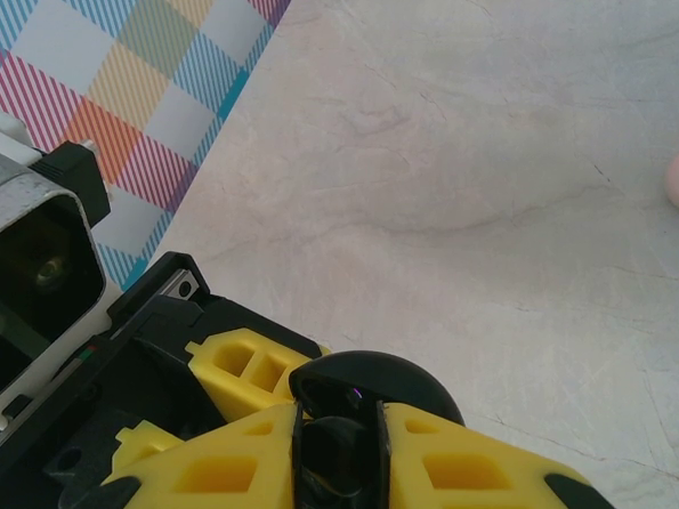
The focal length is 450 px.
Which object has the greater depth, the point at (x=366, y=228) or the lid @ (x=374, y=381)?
the point at (x=366, y=228)
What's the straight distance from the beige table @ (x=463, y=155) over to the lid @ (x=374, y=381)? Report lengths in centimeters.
33.8 cm
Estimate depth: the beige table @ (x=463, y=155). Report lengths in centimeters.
39.9 cm
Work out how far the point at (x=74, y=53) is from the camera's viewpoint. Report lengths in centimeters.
56.5 cm
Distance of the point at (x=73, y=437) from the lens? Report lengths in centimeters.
11.9 cm
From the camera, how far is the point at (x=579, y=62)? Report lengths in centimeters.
36.6 cm
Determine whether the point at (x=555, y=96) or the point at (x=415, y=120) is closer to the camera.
the point at (x=555, y=96)
